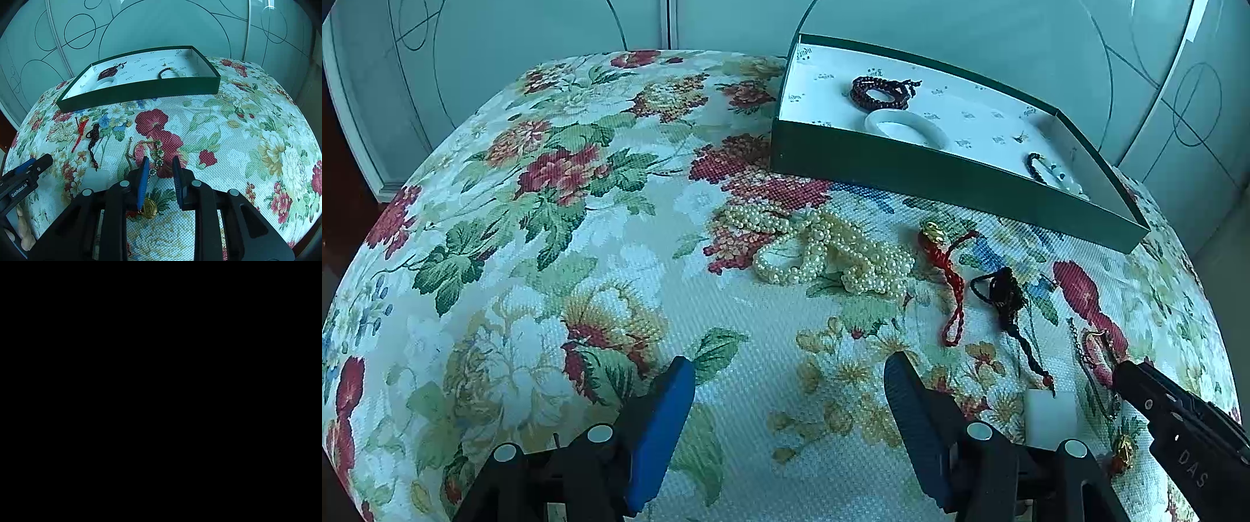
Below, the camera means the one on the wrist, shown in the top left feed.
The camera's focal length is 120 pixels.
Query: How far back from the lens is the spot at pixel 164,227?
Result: about 0.090 metres
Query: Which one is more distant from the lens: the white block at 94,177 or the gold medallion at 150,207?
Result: the white block
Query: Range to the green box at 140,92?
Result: about 0.196 metres
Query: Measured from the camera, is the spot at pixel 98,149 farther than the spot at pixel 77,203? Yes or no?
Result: yes
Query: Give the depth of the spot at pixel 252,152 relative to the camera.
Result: about 0.125 metres
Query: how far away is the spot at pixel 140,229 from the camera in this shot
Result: about 0.089 metres
